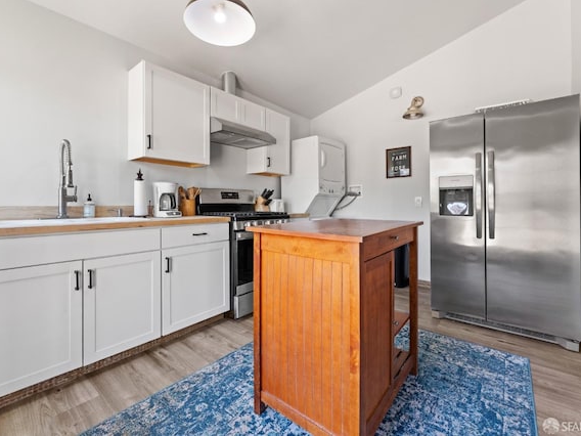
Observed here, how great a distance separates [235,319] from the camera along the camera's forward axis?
2593 millimetres

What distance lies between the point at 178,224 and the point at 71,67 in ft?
4.74

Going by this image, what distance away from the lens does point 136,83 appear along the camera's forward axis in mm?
2361

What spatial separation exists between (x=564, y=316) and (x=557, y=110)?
59.2 inches

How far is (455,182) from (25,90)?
11.0 feet

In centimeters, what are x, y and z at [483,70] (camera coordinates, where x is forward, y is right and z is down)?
(318, 208, -160)

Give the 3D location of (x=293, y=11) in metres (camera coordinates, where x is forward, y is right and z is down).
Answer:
(2.45, 0.02, -1.74)

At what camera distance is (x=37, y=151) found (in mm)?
1996

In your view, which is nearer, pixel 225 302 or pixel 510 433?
pixel 510 433

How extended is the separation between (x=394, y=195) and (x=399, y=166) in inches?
15.0

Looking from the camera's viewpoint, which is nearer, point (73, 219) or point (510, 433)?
point (510, 433)

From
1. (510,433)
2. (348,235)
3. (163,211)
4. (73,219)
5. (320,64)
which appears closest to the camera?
(348,235)

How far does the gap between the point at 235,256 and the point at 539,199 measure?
243cm

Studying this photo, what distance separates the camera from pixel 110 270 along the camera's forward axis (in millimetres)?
1779

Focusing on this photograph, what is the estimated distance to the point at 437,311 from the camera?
2.69 m

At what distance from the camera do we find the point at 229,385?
1.64 meters

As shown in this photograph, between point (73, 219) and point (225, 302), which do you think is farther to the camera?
point (225, 302)

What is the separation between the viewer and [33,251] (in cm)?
146

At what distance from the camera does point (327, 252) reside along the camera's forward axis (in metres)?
1.15

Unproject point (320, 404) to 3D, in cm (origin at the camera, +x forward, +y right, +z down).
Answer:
(119, 12, 76)

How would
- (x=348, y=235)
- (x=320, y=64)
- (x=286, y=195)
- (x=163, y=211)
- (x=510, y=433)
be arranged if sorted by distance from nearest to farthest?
1. (x=348, y=235)
2. (x=510, y=433)
3. (x=163, y=211)
4. (x=320, y=64)
5. (x=286, y=195)

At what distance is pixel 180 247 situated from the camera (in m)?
2.18

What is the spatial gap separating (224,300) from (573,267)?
266 centimetres
